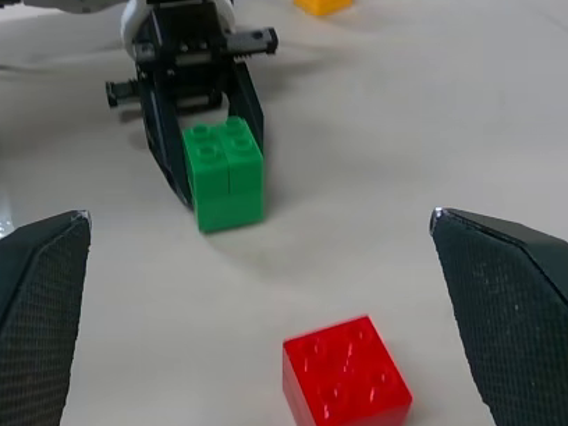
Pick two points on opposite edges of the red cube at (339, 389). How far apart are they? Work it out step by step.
Real size ≈ 3.8 cm
Opposite edges: (291, 407), (397, 370)
Apparent size = sqrt((397 - 291)^2 + (407 - 370)^2) = 112 px
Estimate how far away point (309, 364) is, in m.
0.176
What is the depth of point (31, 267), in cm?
7.3
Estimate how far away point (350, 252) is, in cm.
24.1
